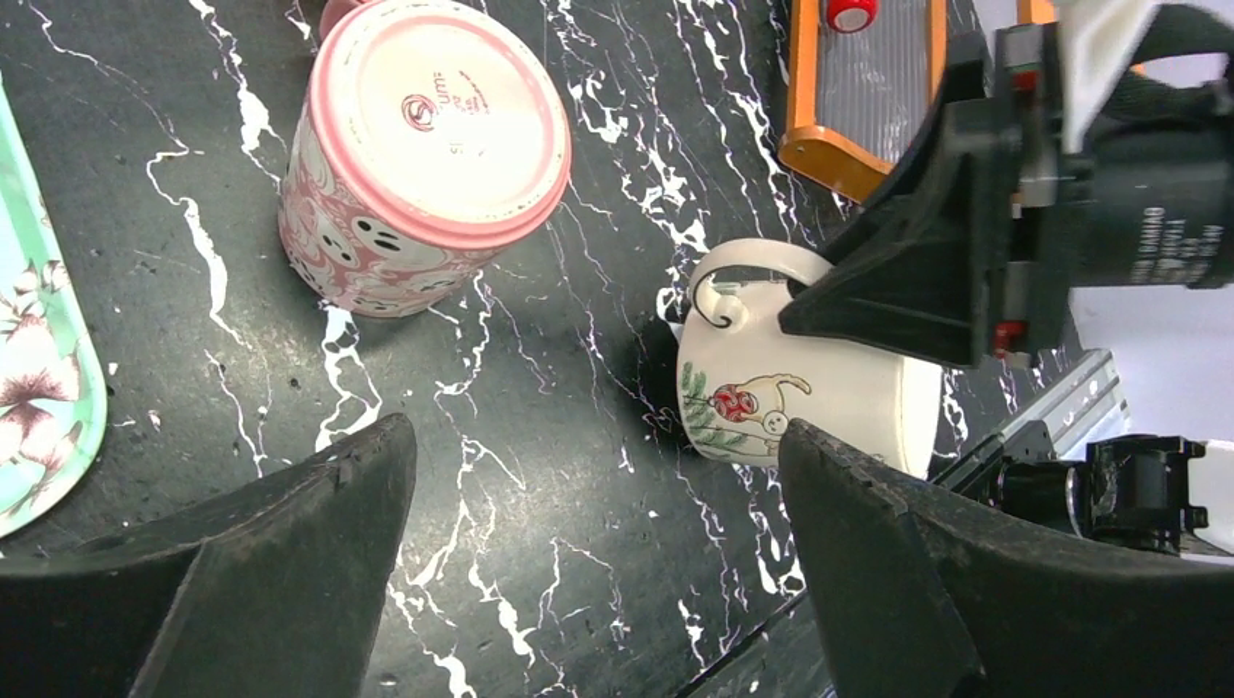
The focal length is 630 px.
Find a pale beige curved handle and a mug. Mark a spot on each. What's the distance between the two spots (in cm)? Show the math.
Pale beige curved handle: pixel (773, 255), depth ≈ 27.9 cm
Mug: pixel (425, 181), depth ≈ 18.9 cm
Offset in the image plane ≈ 12.9 cm
Depth offset = 27.9 - 18.9 = 9.0 cm
Distance = √(offset in the image plane² + depth offset²) = √(12.9² + 9.0²) = 15.7 cm
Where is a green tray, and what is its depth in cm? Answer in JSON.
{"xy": [53, 391], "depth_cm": 21.9}
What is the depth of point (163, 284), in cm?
24.8
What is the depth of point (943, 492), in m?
0.10
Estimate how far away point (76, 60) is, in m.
0.24
